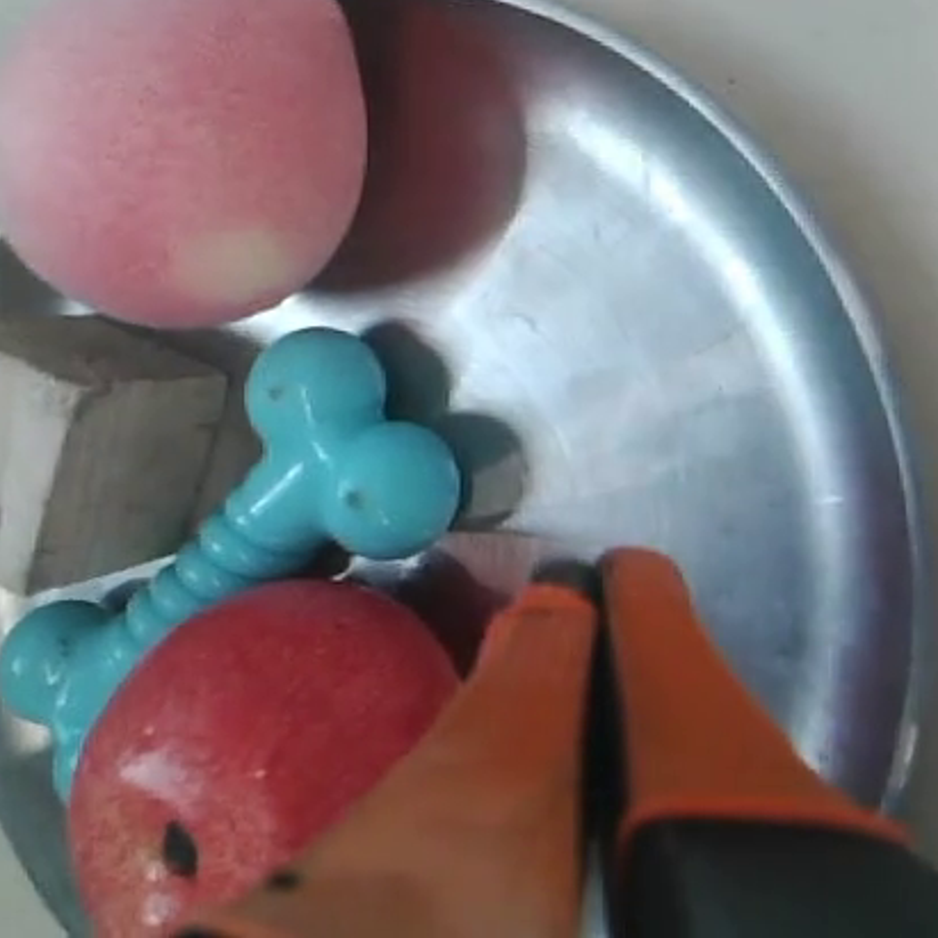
**Question:** Measuring sideways from the plate at pixel (656, 300), which edge of the frame, left or right, could a ruler reach in the shortest distance?
**Answer:** right

**Question:** If I flick the plate at pixel (656, 300) sideways toward whichever left-or-right border of the image is closest, does it go left or right?
**Answer:** right

**Question:** If the photo were mistakenly rotated 180 degrees and then flipped left-to-right, which side of centre would the apple at pixel (243, 731) be on, right or left?
**Answer:** left

